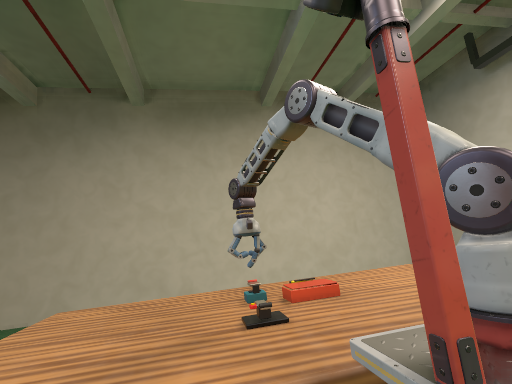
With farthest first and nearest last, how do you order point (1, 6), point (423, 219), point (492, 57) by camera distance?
point (492, 57) → point (1, 6) → point (423, 219)

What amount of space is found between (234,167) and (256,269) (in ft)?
7.301

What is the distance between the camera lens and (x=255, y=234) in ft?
2.987

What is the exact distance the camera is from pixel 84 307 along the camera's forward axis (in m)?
4.973

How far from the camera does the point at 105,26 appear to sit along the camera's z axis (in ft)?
12.229

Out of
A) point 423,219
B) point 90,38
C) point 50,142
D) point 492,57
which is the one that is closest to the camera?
point 423,219

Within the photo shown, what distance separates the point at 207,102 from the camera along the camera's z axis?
20.367 feet

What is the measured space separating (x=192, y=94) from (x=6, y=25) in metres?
3.103

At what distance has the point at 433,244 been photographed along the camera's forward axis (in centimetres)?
28.1

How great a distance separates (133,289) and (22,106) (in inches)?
165.54

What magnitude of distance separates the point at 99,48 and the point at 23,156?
2.573 meters

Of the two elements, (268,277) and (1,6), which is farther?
(268,277)

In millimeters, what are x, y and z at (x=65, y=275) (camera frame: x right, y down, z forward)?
(-3469, 1521, 5010)

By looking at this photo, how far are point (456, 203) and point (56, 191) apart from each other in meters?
6.345

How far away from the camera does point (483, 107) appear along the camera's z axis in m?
5.373

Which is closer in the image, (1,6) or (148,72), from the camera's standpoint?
(1,6)

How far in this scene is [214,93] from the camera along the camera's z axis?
6.284m

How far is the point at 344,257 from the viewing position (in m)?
6.150

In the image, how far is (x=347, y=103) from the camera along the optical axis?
57.6 centimetres

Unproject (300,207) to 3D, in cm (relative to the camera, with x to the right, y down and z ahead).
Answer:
(99.8, 34.8, 616.9)

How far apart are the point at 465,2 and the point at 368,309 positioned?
5817 mm

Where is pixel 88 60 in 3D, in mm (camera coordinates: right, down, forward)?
(-2985, -2343, 4903)
